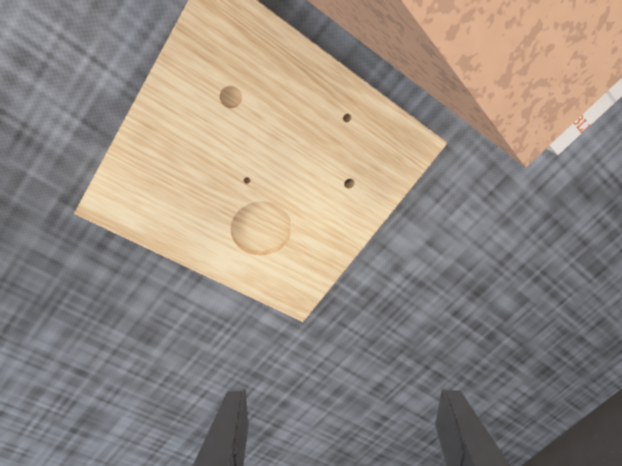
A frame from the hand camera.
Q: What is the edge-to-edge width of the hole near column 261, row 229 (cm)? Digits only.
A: 4
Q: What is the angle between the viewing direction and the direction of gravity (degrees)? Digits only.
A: 29
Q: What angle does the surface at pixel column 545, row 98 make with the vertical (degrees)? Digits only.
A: 70
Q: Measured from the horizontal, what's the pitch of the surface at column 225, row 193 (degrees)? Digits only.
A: 0
